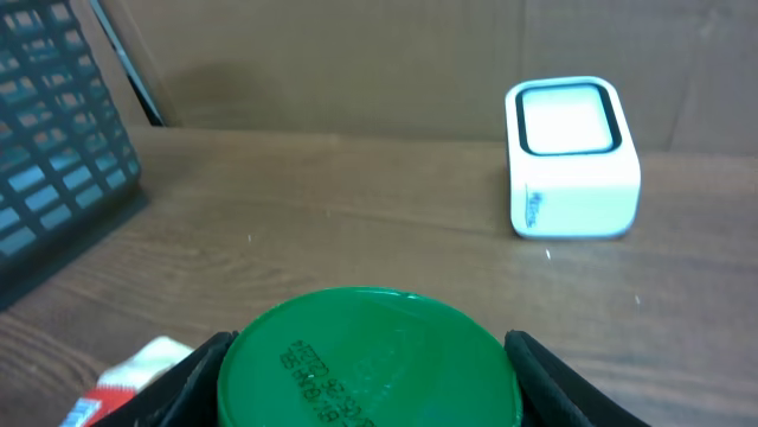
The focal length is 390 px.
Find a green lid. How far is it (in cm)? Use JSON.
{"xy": [359, 356], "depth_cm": 7.7}
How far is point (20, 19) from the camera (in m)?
0.328
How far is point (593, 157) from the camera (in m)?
0.275
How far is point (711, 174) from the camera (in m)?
0.335
